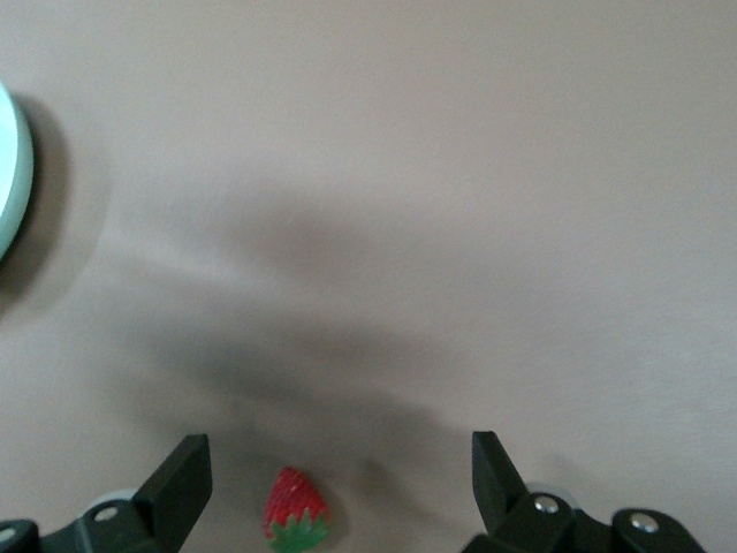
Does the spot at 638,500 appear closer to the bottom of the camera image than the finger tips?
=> Yes.
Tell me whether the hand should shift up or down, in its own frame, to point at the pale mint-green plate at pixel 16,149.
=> It's up.
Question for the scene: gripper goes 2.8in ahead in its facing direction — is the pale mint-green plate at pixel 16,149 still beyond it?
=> yes
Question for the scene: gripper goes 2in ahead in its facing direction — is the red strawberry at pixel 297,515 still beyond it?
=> no
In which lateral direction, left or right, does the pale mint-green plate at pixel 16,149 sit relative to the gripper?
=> My answer: left.
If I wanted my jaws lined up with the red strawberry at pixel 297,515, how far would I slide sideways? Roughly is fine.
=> About 2cm left, I think.
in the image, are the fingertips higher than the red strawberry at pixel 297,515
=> Yes.
